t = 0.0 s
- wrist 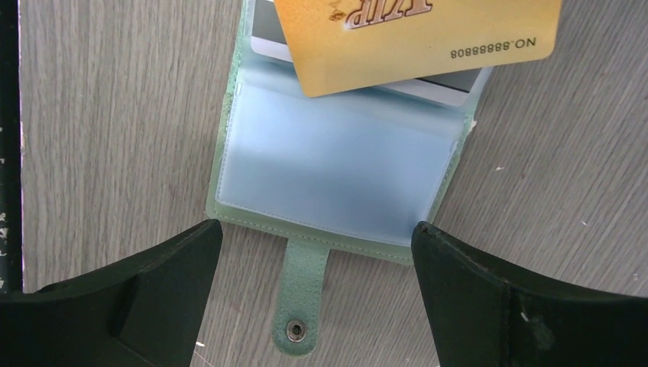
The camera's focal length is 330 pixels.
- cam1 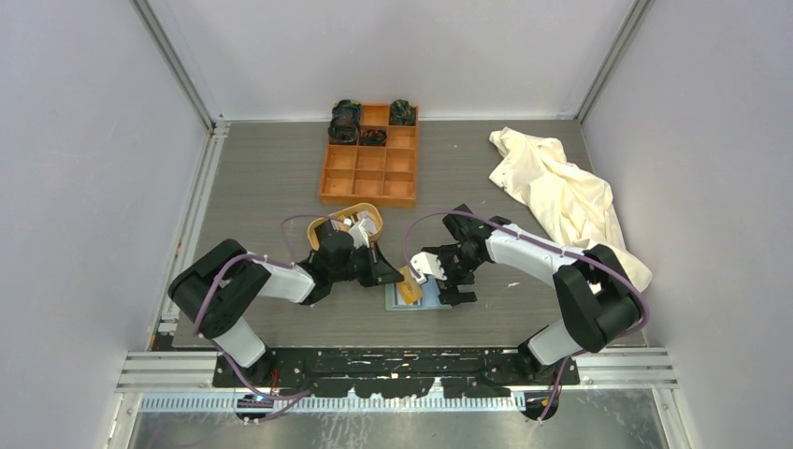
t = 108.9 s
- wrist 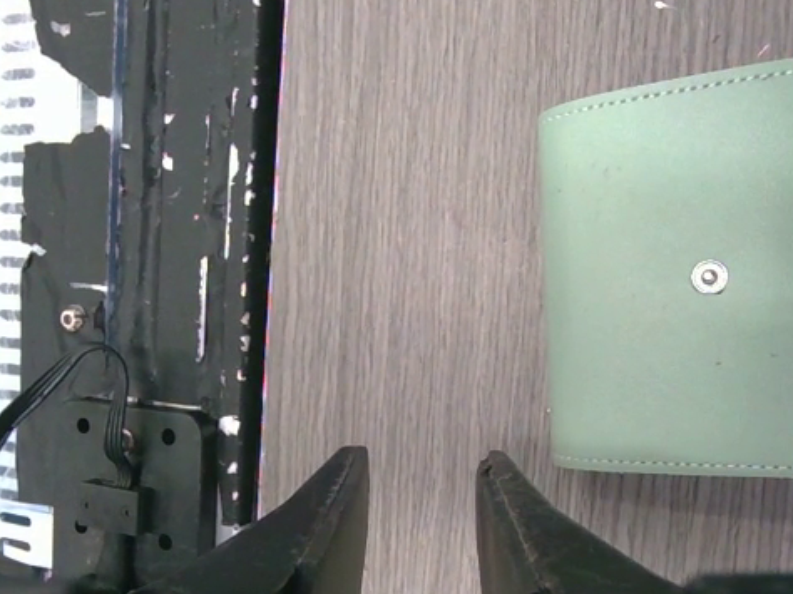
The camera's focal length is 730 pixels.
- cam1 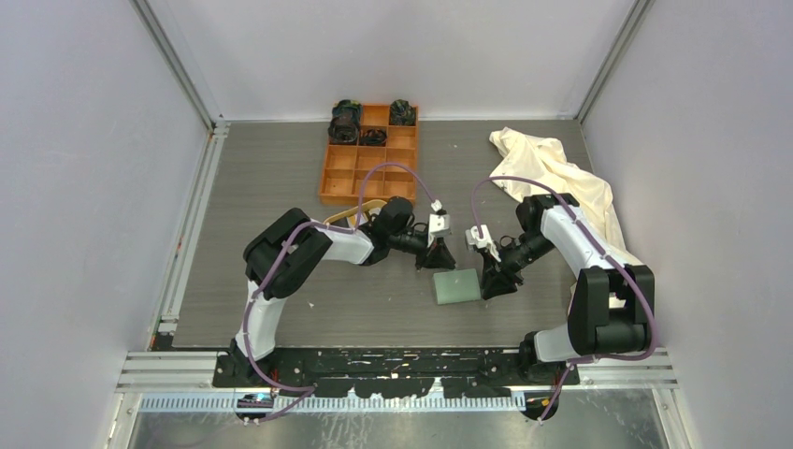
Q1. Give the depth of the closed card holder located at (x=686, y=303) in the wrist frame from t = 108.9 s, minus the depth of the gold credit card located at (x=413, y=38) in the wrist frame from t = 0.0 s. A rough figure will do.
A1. 0.08 m.

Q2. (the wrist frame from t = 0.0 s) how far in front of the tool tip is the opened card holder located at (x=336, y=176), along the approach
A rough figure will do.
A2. 0.01 m.

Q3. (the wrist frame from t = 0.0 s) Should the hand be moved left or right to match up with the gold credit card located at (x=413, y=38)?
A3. Right.

